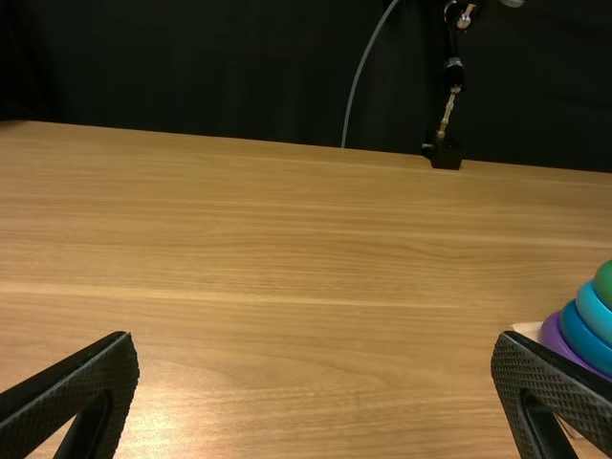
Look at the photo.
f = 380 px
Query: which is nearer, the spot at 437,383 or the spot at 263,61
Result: the spot at 437,383
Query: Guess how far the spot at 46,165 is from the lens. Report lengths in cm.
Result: about 46.0 centimeters
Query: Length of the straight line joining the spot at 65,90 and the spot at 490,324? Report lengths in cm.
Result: about 70.3 centimeters
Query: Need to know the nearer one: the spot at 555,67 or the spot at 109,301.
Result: the spot at 109,301
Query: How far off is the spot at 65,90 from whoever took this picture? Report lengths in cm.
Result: about 61.2 centimeters
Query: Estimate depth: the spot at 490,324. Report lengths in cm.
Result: about 31.8 centimeters
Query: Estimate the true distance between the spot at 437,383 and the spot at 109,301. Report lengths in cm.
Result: about 25.5 centimeters
